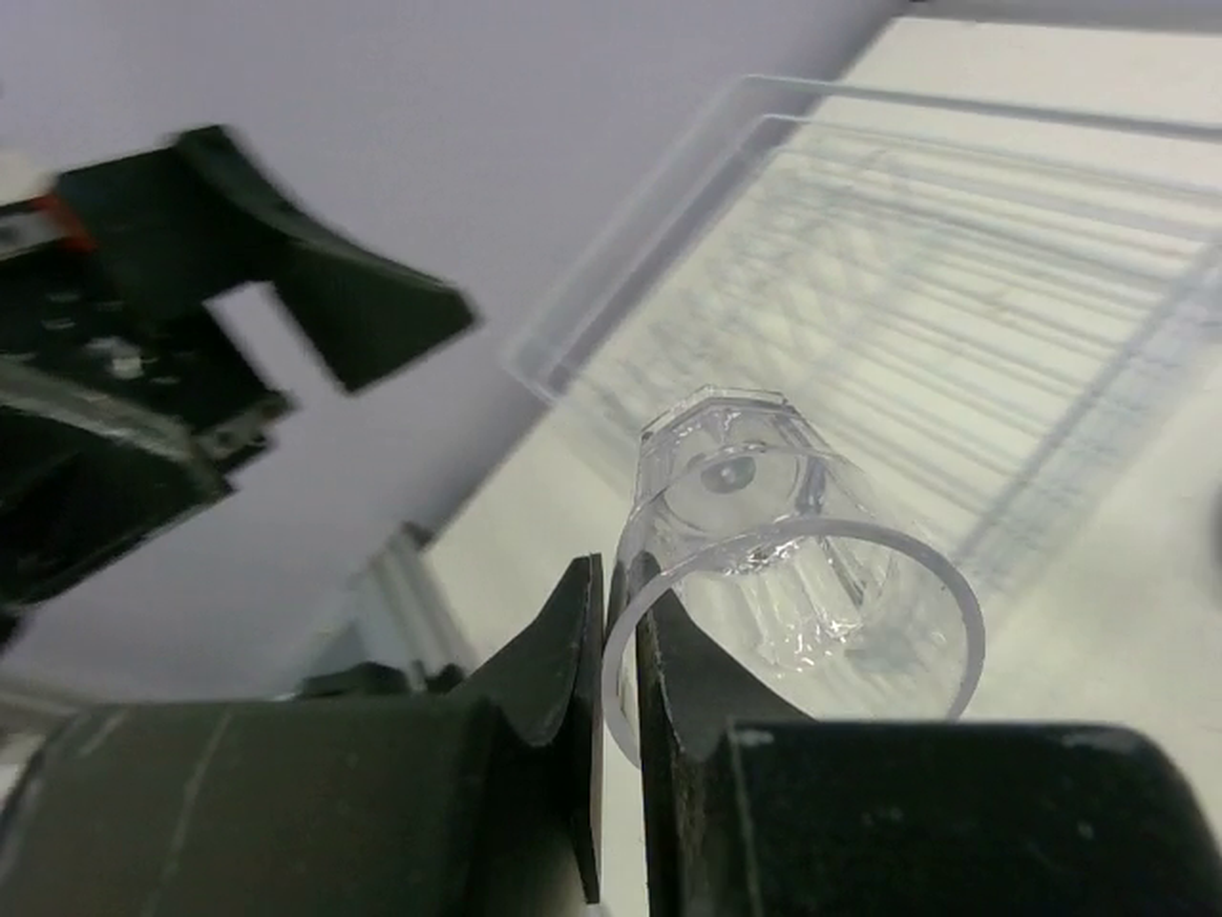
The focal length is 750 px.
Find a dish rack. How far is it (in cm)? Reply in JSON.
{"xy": [982, 306], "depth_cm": 49.8}
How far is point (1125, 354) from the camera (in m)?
0.429
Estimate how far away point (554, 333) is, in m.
0.749
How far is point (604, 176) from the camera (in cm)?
68.8
